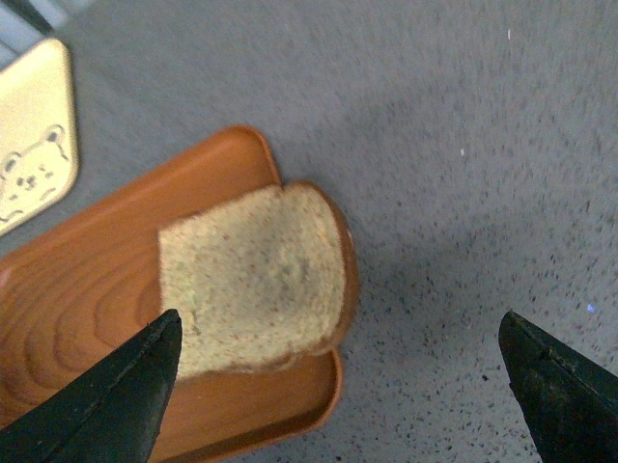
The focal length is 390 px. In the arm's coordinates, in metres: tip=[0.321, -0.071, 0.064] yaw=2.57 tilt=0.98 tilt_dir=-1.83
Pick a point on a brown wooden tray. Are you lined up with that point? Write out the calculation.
Brown wooden tray: at (80, 286)
Where the gripper would land, going straight down: (419, 361)
Gap right in the image ≈ -0.275 m
Gap up in the image ≈ 0.063 m
Image right, in the arm's axes = (cos(yaw), sin(yaw)) = (cos(2.57), sin(2.57)) = (-0.841, 0.541)
Image up, in the arm's axes = (-sin(yaw), cos(yaw)) = (-0.541, -0.841)
Move = gap right × image right + gap up × image up = -0.275 × (-0.841, 0.541) + 0.063 × (-0.541, -0.841) = (0.197, -0.202) m
Goal = tip + move = (0.321, -0.071) + (0.197, -0.202) = (0.518, -0.273) m
Distance to move = √(0.197² + (-0.202)²) = 0.282 m
Lined up (within 0.02 m)? 0.282 ≥ 0.02, so no
